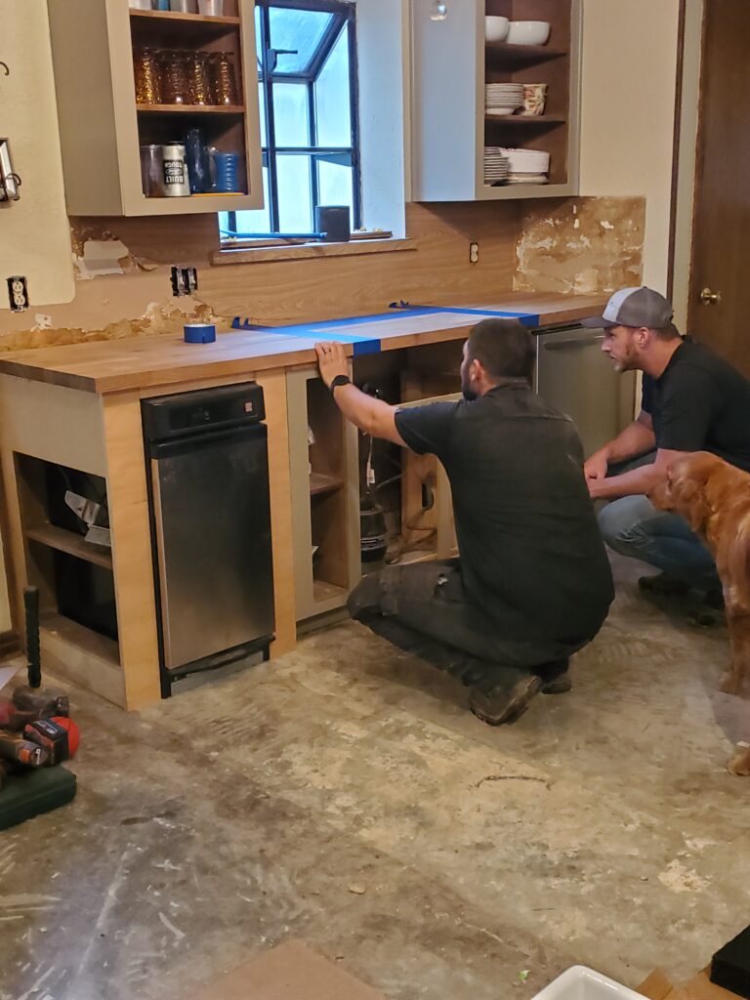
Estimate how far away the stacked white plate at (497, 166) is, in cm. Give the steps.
Opposite edges: (496, 147), (495, 185)
Actual size ≈ 15.2 cm
Size in pixels = √((496 - 495)² + (185 - 147)²) = 38 px
Focal length ≈ 1050 px
Depth = focal length × actual size / size in pixels = 1050 × 15.2 / 38 = 420.0 cm
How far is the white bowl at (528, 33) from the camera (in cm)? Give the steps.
Opposite edges: (507, 32), (550, 35)
Actual size ≈ 16.7 cm
Size in pixels = √((550 - 507)² + (35 - 32)²) = 43 px
Depth = focal length × actual size / size in pixels = 1050 × 16.7 / 43 = 407.8 cm
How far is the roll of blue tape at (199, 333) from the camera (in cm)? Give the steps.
Opposite edges: (183, 333), (216, 333)
Actual size ≈ 10.3 cm
Size in pixels = 216 - 183 = 33 px
Depth = focal length × actual size / size in pixels = 1050 × 10.3 / 33 = 327.7 cm
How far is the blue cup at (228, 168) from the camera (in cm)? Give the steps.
Opposite edges: (225, 151), (225, 193)
Actual size ≈ 13.4 cm
Size in pixels = 193 - 151 = 42 px
Depth = focal length × actual size / size in pixels = 1050 × 13.4 / 42 = 335.0 cm
